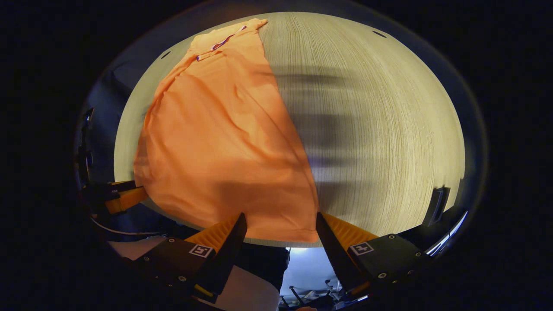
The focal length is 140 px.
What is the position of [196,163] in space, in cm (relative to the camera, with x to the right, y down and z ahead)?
(-10.9, 0.6, 16.6)

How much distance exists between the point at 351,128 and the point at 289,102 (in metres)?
0.082

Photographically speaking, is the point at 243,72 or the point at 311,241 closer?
the point at 311,241

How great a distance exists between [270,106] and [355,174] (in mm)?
134

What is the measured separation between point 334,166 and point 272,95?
4.78 inches

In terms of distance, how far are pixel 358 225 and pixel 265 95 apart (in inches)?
8.58

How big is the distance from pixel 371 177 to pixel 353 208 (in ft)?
0.150

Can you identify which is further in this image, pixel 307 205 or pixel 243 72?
pixel 243 72

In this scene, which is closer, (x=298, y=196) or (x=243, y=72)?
(x=298, y=196)

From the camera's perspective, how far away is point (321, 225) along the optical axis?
0.123 meters

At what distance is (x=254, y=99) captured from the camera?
15.9 centimetres

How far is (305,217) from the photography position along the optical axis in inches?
5.58

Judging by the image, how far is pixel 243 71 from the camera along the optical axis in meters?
0.166

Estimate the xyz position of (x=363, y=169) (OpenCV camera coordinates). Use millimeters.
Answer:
(96, 14, 134)

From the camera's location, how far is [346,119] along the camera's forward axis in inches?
5.57

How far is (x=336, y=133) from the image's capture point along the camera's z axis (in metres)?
0.143

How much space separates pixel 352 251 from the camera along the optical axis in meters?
0.060

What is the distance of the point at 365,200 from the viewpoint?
131 millimetres

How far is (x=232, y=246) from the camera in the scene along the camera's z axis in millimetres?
91

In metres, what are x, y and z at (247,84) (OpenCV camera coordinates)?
(-0.041, -0.116, 0.163)

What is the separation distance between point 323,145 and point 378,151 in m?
0.071
